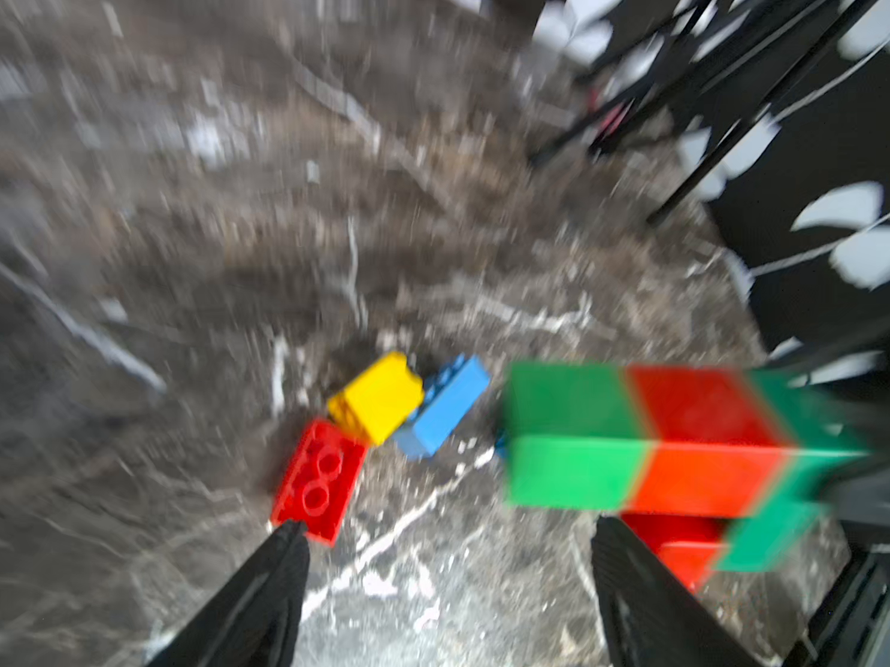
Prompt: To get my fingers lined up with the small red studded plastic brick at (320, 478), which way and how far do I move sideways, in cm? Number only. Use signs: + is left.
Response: +6.3

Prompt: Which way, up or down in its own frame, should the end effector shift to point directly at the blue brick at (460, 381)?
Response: down

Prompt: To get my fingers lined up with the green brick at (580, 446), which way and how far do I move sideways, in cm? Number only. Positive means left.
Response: -3.8

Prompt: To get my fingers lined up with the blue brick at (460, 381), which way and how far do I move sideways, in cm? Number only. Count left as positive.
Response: -1.0

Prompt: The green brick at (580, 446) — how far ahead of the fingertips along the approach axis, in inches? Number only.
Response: 0.9

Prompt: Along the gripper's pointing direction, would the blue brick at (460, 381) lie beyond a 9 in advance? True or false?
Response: False

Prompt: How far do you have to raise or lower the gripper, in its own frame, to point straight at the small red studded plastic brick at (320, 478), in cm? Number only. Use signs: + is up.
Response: -7.7

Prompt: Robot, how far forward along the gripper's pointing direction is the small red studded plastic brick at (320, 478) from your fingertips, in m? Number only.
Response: 0.084

